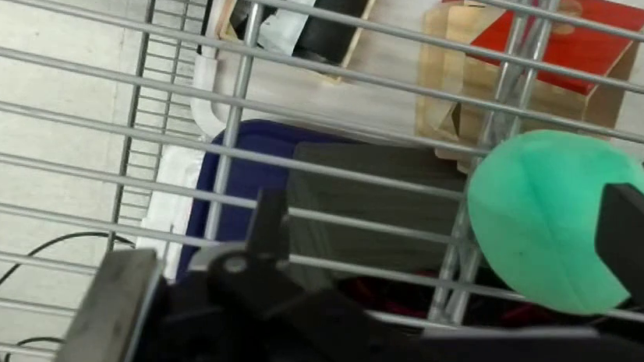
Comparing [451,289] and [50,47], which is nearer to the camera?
[451,289]

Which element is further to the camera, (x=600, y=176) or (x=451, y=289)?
(x=451, y=289)

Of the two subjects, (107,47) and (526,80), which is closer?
(526,80)

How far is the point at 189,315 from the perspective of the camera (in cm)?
11.2

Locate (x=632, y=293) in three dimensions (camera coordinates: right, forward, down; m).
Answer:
(0.079, 0.144, 0.028)

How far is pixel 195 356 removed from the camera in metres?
0.12

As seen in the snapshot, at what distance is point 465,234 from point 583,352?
16.7 cm

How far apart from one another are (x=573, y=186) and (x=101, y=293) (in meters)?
0.14

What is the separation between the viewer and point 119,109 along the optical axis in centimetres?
92.1

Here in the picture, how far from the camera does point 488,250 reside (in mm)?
209

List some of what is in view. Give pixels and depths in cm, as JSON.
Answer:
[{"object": "green plushie", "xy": [544, 221], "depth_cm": 18.5}]

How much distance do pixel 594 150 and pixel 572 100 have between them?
0.20 m

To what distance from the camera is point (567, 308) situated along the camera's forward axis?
196mm

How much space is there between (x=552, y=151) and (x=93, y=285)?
14.9 centimetres

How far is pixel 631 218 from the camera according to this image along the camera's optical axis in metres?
0.14

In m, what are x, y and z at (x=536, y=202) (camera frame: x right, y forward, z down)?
(0.071, 0.187, 0.007)

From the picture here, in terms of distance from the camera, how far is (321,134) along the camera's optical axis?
1.991ft

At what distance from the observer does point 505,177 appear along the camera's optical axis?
19.8cm
